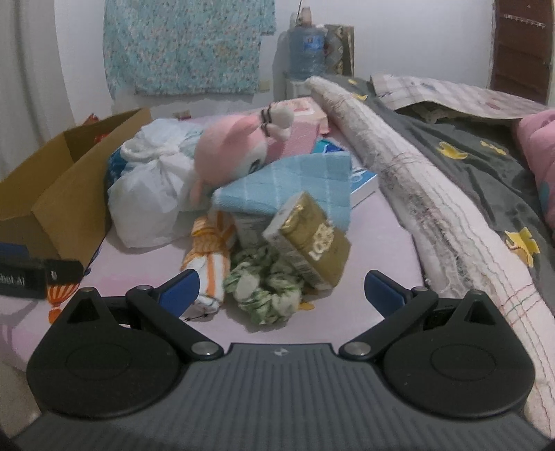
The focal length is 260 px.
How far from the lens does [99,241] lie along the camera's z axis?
32.7 centimetres

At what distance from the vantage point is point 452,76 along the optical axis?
67.55 inches

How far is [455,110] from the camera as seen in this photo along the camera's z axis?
48.0cm

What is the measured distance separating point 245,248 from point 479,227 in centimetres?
27.1

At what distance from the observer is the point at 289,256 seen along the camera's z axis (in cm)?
21.7

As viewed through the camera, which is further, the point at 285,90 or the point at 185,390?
the point at 285,90

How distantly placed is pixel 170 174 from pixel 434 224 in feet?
1.08

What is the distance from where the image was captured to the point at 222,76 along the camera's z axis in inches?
69.83

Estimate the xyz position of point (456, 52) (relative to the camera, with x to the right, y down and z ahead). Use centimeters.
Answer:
(156.8, -145.6, 157.7)

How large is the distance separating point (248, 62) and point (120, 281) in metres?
1.91

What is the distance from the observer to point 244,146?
26.5 centimetres

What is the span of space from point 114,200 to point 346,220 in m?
0.30

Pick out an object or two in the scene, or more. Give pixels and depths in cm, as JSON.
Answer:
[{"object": "gold carton", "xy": [309, 241], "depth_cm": 21.3}, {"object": "green scrunchie", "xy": [265, 293], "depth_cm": 22.3}]

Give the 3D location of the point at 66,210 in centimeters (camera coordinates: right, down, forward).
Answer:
(-27.8, -0.9, 25.7)

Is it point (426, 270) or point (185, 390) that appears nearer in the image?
point (185, 390)

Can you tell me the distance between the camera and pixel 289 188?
27.3 centimetres

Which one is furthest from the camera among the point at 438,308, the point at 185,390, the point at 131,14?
the point at 131,14

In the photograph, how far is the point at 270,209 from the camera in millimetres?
247
